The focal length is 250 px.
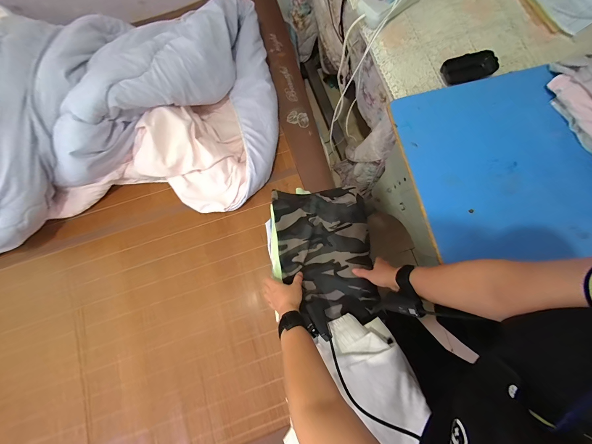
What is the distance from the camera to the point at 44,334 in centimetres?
76.6

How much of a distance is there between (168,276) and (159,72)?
575 mm

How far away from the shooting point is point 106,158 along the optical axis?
0.67m

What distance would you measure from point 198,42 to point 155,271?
2.223ft

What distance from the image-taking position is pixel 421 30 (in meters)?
0.56

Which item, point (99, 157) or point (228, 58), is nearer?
point (99, 157)

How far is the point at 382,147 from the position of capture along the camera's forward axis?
689 mm

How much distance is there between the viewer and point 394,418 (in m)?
0.45

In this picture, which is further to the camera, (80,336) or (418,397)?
(80,336)

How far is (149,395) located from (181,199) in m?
0.58

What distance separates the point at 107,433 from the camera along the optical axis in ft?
2.31

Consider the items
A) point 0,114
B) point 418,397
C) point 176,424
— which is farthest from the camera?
point 176,424

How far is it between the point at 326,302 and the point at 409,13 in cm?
69.0

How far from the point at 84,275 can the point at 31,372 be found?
31.0cm

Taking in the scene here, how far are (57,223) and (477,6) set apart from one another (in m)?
1.30

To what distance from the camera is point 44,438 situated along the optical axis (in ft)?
2.31

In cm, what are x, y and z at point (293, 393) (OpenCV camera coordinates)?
(-0.4, 22.6, 32.7)

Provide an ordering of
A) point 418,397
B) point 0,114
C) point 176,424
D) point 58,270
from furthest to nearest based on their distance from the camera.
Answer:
point 58,270, point 176,424, point 0,114, point 418,397

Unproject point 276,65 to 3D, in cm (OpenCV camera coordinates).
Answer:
(-7.2, -57.9, 92.2)

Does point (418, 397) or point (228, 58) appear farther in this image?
point (228, 58)

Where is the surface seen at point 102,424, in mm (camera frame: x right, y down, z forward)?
(-552, 577, 711)

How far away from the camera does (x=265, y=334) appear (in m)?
0.76

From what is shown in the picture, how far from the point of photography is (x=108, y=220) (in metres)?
0.83
